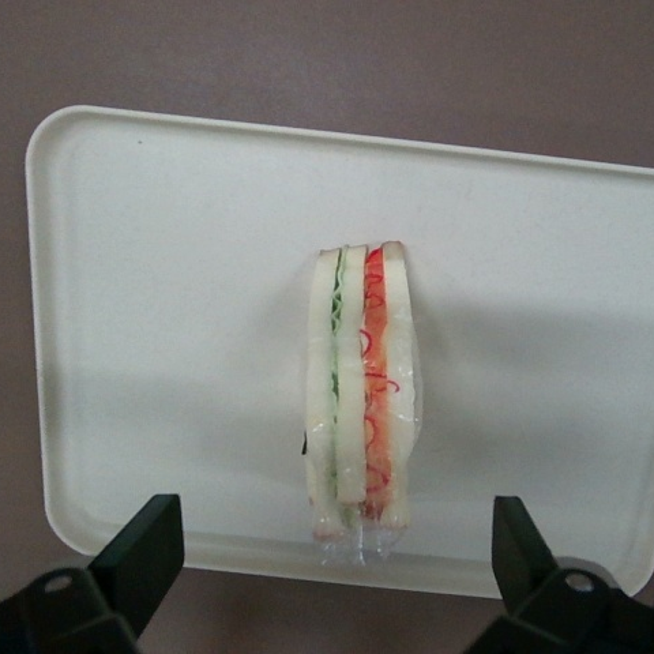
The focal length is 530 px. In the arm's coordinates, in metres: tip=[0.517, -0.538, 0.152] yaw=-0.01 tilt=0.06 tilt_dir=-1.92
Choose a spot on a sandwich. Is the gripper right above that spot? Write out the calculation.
Sandwich: pixel (361, 395)
Where the gripper would land: (355, 418)
Offset right in the image: about 0.003 m
Offset up in the image: about 0.008 m
Image right, in the arm's axes = (cos(yaw), sin(yaw)) = (cos(-0.01), sin(-0.01)) = (1.000, -0.010)
Image up, in the arm's axes = (-sin(yaw), cos(yaw)) = (0.010, 1.000)
Move = offset right * image right + offset up * image up = 0.003 * (1.000, -0.010) + 0.008 * (0.010, 1.000) = (0.003, 0.008) m
New position = tip + move = (0.517, -0.538) + (0.003, 0.008) = (0.520, -0.530) m
Distance to move = sqrt(0.003^2 + 0.008^2) = 0.009 m
Lined up (within 0.02 m)? 0.009 < 0.02, so yes
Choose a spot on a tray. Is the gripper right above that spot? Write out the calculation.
Tray: pixel (146, 273)
Where the gripper would land: (355, 418)
Offset right in the image: about -0.122 m
Offset up in the image: about 0.057 m
Image right, in the arm's axes = (cos(yaw), sin(yaw)) = (cos(-0.01), sin(-0.01)) = (1.000, -0.010)
Image up, in the arm's axes = (-sin(yaw), cos(yaw)) = (0.010, 1.000)
Move = offset right * image right + offset up * image up = -0.122 * (1.000, -0.010) + 0.057 * (0.010, 1.000) = (-0.121, 0.058) m
New position = tip + move = (0.517, -0.538) + (-0.121, 0.058) = (0.396, -0.480) m
Distance to move = sqrt((-0.121)^2 + 0.058^2) = 0.134 m
Lined up (within 0.02 m)? 0.134 >= 0.02, so no
